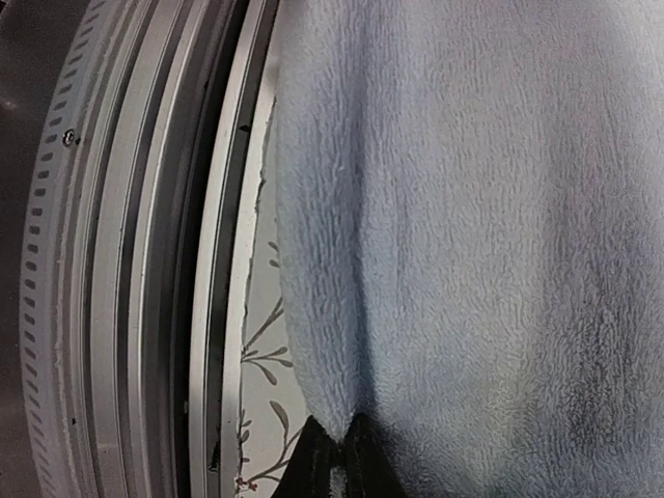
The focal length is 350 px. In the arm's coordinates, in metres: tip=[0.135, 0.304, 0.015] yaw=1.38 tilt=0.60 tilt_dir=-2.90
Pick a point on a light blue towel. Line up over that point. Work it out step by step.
Light blue towel: pixel (469, 160)
Spot straight below the gripper: (338, 427)
Error right in the picture: about 0.039 m
Error up in the picture: about 0.073 m
Picture right, in the arm's axes = (cos(yaw), sin(yaw)) = (cos(1.38), sin(1.38)) = (0.190, 0.982)
Picture up, in the arm's axes = (-sin(yaw), cos(yaw)) = (-0.982, 0.190)
Move = error right * picture right + error up * picture up = 0.039 * (0.190, 0.982) + 0.073 * (-0.982, 0.190) = (-0.064, 0.052) m
Target = tip + move = (0.135, 0.304) + (-0.064, 0.052) = (0.071, 0.356) m
Distance to move = sqrt((-0.064)^2 + 0.052^2) = 0.082 m
Lined up before moving (within 0.02 m)? 0.082 >= 0.02, so no
